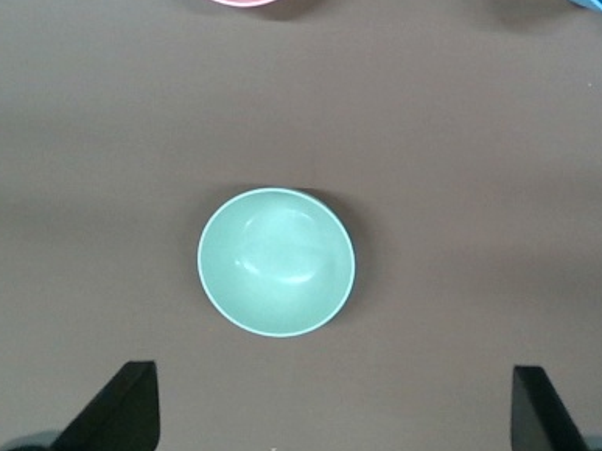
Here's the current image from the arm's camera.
**Does the green bowl at column 276, row 263 fit in 5.6 centimeters of space side to side? True or false?**
False.

**How far off is the green bowl at column 276, row 263 from whoever took this picture?**
The camera is 56.2 centimeters from the green bowl at column 276, row 263.

